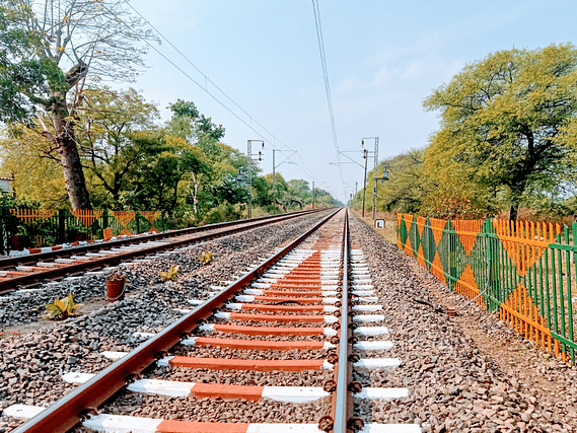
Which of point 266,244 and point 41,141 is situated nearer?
point 266,244

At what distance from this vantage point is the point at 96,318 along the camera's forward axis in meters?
4.50

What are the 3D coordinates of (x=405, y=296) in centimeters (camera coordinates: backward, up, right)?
(-589, -129, 188)

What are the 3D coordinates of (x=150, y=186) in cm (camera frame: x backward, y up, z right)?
(-2531, 206, -937)

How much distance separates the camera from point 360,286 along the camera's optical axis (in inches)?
259

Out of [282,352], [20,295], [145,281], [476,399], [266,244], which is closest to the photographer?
[476,399]

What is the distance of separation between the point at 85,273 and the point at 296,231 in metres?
13.2

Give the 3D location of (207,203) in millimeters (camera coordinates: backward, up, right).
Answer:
(-38648, 1368, -8445)

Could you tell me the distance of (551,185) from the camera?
22.2 meters

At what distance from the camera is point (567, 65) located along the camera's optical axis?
23303 millimetres

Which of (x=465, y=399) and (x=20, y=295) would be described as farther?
(x=20, y=295)

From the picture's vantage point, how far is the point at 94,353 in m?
3.62

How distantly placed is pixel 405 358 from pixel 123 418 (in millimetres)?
2384

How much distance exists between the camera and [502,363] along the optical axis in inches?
155

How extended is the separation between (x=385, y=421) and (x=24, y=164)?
28756 millimetres

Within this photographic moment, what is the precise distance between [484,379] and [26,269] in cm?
853

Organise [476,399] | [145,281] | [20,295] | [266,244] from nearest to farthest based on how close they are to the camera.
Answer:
1. [476,399]
2. [20,295]
3. [145,281]
4. [266,244]

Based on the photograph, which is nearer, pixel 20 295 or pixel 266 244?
pixel 20 295

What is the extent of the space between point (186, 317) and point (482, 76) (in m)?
28.4

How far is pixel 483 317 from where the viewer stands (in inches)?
221

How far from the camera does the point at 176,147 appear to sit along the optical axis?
25627 mm

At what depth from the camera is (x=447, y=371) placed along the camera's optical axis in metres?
3.09

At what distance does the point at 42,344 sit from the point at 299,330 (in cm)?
257
